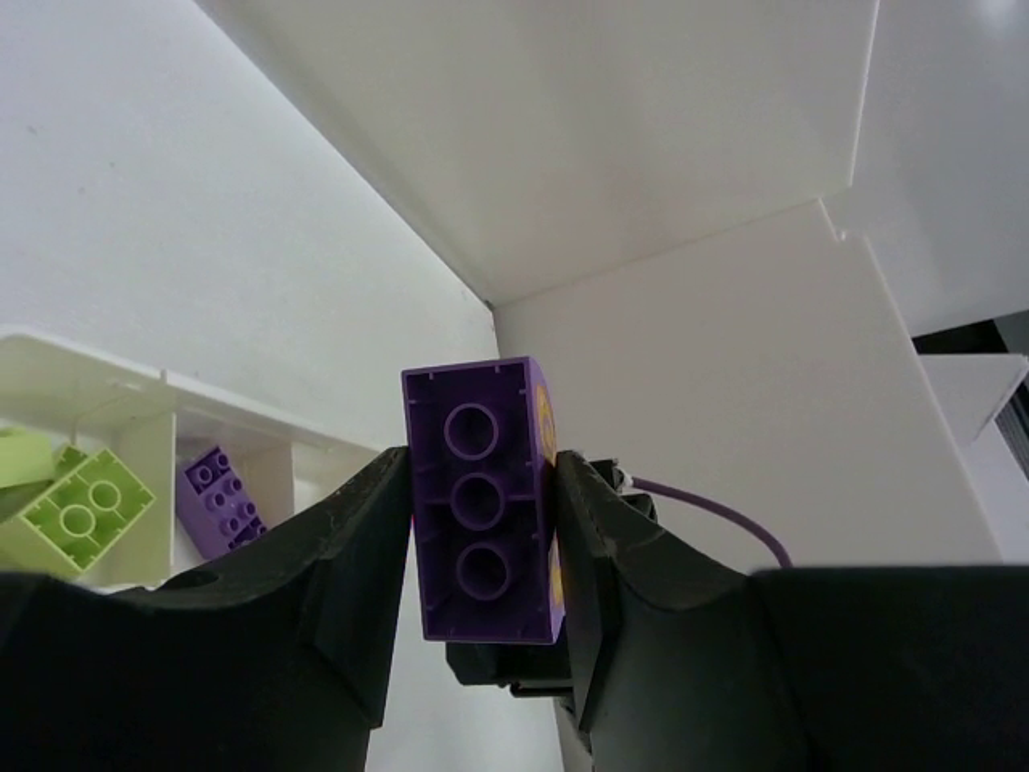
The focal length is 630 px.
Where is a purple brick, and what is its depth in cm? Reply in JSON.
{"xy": [479, 418], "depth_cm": 14.3}
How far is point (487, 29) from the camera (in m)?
0.569
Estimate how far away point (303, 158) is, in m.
0.565
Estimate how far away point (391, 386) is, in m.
0.605
